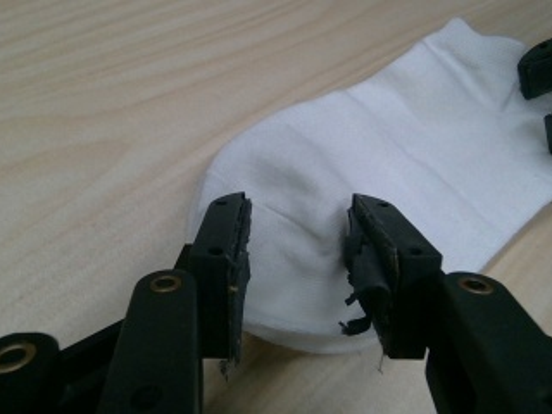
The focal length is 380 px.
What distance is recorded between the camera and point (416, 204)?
120mm

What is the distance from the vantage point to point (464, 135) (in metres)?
0.152

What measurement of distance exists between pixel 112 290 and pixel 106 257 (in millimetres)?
10

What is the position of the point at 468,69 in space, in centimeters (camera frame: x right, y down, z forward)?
(8.6, -6.1, 16.8)

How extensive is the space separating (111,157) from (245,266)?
0.219 ft

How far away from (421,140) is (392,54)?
62 millimetres

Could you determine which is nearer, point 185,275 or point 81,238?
point 185,275

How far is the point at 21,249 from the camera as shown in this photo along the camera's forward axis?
0.337 ft

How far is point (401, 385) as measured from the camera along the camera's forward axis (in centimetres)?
10.8

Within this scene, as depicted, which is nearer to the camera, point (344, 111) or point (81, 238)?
point (81, 238)

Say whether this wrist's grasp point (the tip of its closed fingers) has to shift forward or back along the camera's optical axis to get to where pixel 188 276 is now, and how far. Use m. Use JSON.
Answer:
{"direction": "back", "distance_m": 0.044}

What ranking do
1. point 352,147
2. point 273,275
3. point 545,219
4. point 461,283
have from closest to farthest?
point 461,283 → point 273,275 → point 352,147 → point 545,219

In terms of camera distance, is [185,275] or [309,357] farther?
[309,357]

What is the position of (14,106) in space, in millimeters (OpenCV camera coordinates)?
(-88, -34, 124)

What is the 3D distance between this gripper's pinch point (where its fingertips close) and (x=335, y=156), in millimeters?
28

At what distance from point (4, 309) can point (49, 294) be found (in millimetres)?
11

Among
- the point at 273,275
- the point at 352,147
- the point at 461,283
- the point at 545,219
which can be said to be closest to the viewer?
the point at 461,283

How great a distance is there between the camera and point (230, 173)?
109mm

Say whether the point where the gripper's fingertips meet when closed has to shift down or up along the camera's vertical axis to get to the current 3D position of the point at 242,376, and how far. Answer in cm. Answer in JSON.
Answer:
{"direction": "down", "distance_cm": 3.8}

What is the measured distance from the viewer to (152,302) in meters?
0.063

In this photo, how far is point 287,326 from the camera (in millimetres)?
91

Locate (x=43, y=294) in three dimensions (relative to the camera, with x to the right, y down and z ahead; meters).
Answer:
(-0.063, 0.023, 0.099)

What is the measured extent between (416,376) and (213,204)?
0.255 ft

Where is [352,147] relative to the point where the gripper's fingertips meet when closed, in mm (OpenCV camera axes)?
(19, -27, 12)

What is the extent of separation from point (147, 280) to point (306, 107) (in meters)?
0.085

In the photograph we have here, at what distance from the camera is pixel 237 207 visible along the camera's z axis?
90 millimetres

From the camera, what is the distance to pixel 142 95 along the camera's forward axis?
137 millimetres
